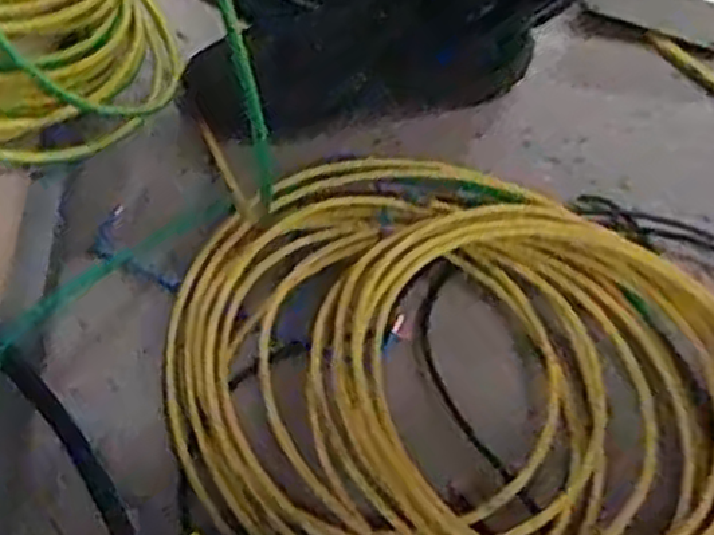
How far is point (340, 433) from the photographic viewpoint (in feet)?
1.96

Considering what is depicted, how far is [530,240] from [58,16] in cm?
35.0

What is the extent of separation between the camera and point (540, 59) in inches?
33.53

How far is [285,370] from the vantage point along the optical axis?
0.61 m

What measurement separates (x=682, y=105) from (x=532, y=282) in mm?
259

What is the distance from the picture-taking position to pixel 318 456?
58.7 cm

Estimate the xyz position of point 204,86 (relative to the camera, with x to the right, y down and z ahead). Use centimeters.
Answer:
(-12.3, -14.3, 73.2)

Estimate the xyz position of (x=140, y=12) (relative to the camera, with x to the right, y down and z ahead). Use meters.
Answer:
(-0.149, -0.175, 0.623)

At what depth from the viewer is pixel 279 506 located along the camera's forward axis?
565mm

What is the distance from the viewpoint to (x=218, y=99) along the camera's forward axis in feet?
2.40

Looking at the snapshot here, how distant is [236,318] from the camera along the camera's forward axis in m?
0.63

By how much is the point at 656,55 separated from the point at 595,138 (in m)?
0.10

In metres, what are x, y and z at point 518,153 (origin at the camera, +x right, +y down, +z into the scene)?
(0.115, -0.090, 0.799)

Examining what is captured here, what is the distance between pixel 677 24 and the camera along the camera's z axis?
87.1 centimetres

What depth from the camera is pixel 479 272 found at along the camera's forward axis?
0.68 meters

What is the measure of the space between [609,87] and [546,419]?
13.18 inches

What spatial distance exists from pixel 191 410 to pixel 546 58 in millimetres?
453

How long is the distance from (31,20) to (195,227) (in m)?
0.21
